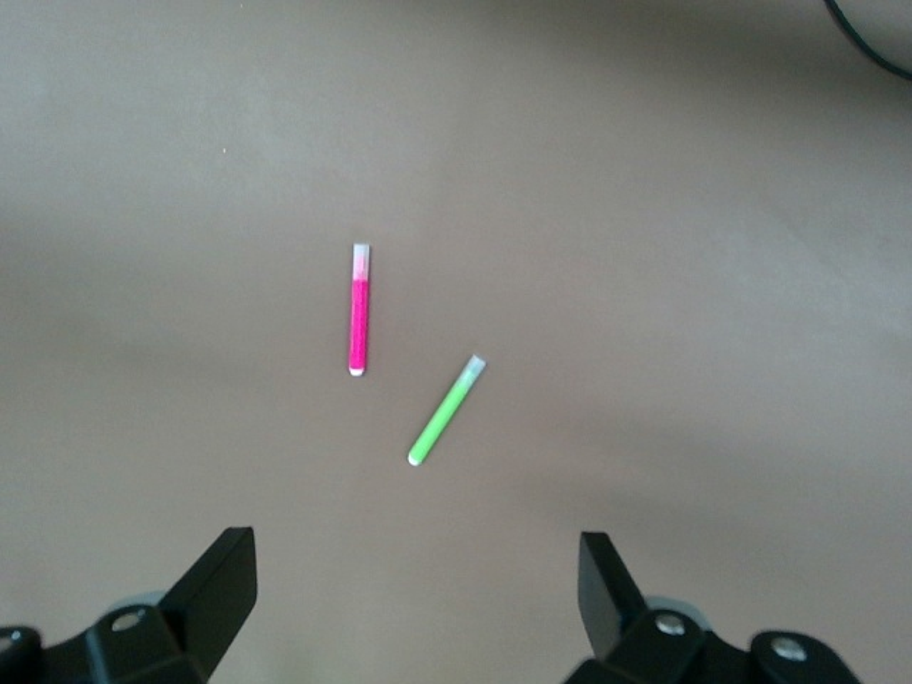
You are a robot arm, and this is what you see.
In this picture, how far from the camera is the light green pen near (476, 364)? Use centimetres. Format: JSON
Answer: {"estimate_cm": 56.2}
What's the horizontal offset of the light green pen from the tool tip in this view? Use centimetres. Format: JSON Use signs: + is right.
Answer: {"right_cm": 3.2}
